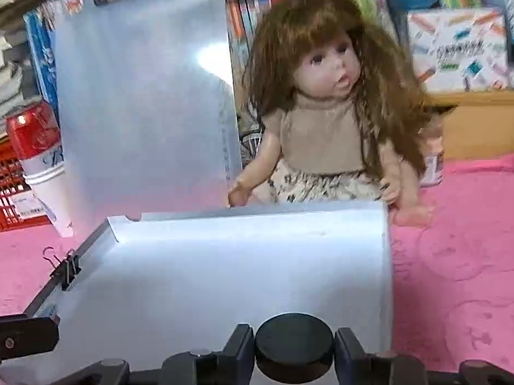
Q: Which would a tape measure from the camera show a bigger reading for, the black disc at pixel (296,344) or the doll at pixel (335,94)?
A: The doll
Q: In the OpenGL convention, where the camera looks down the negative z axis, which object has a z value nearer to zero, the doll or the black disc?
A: The black disc
